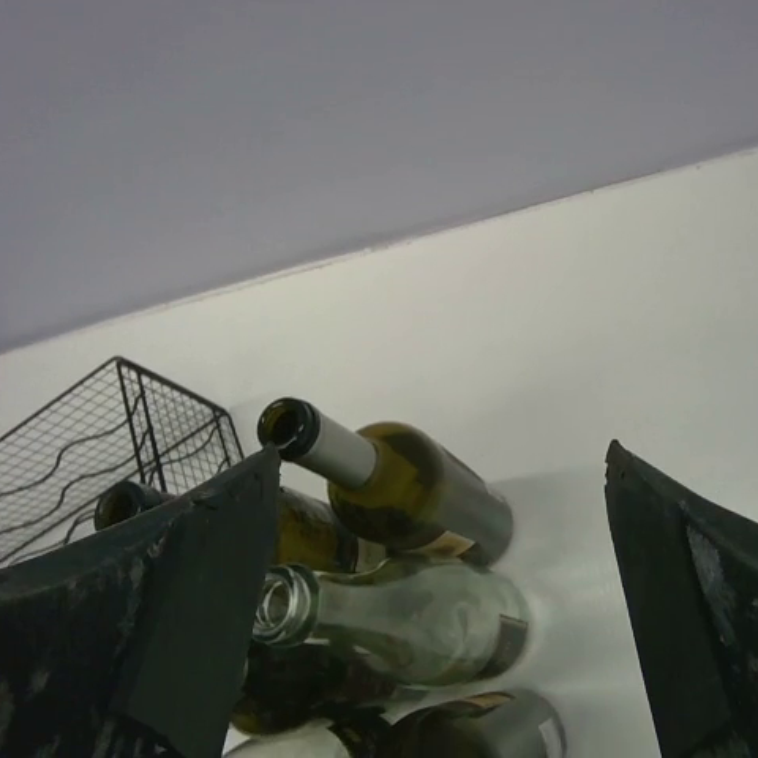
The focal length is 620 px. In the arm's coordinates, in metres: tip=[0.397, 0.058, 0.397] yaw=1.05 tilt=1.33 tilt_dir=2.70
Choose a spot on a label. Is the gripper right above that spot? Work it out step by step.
Label: at (514, 630)
Spot straight below the gripper: (616, 607)
Gap right in the picture ≈ -0.068 m
Gap up in the picture ≈ -0.017 m
Picture right, in the arm's axes = (cos(yaw), sin(yaw)) = (cos(1.05), sin(1.05)) = (0.498, 0.867)
Picture up, in the arm's axes = (-sin(yaw), cos(yaw)) = (-0.867, 0.498)
Move = gap right * picture right + gap up * picture up = -0.068 * (0.498, 0.867) + (-0.017) * (-0.867, 0.498) = (-0.019, -0.067) m
Target = tip + move = (0.397, 0.058) + (-0.019, -0.067) = (0.378, -0.009) m
Distance to move = sqrt((-0.019)^2 + (-0.067)^2) = 0.070 m
Lined up (within 0.02 m)? 0.070 >= 0.02, so no
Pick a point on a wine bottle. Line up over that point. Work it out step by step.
Wine bottle: at (491, 725)
Spot straight below the gripper: (616, 607)
Gap right in the picture ≈ -0.059 m
Gap up in the picture ≈ -0.071 m
Picture right, in the arm's axes = (cos(yaw), sin(yaw)) = (cos(1.05), sin(1.05)) = (0.498, 0.867)
Picture up, in the arm's axes = (-sin(yaw), cos(yaw)) = (-0.867, 0.498)
Move = gap right * picture right + gap up * picture up = -0.059 * (0.498, 0.867) + (-0.071) * (-0.867, 0.498) = (0.032, -0.087) m
Target = tip + move = (0.397, 0.058) + (0.032, -0.087) = (0.429, -0.029) m
Distance to move = sqrt(0.032^2 + (-0.087)^2) = 0.093 m
Lined up before moving (within 0.02 m)? 0.093 >= 0.02, so no
